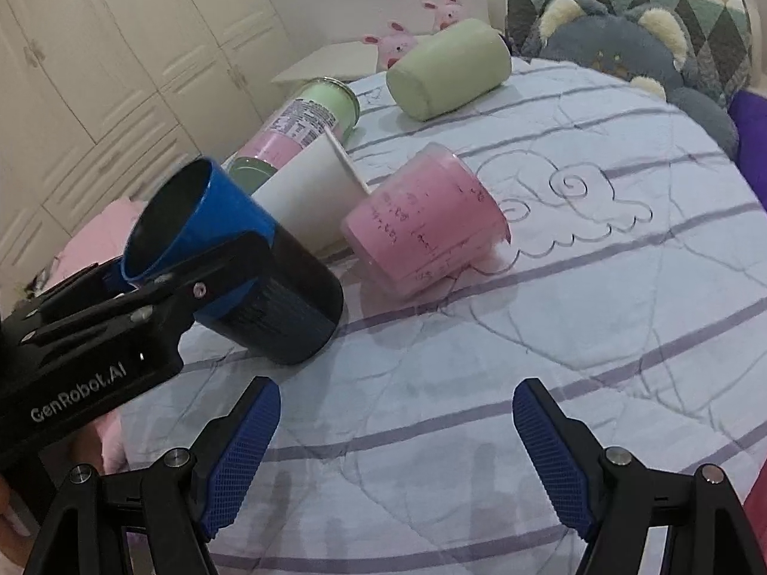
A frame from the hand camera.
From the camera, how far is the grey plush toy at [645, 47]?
49.9 centimetres.
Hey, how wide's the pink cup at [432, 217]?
6.7 centimetres.
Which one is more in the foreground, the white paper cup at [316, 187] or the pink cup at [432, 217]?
The pink cup.
